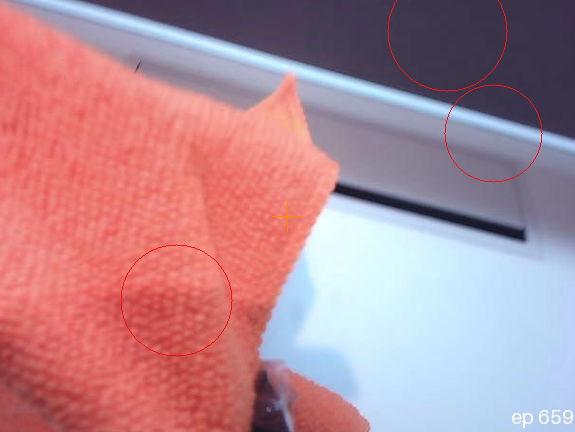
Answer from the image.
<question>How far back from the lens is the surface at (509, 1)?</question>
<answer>about 33.5 cm</answer>
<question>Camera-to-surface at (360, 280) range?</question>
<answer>about 32.5 cm</answer>
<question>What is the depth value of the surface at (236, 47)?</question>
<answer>about 41.4 cm</answer>
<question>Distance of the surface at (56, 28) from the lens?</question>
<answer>about 39.6 cm</answer>
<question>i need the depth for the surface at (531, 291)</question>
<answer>about 35.3 cm</answer>
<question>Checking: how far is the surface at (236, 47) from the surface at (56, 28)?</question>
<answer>about 16.2 cm</answer>
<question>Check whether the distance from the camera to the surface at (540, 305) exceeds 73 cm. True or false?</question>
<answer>false</answer>
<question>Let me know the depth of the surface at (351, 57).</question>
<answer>about 40.2 cm</answer>
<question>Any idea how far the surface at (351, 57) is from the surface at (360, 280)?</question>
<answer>about 21.0 cm</answer>
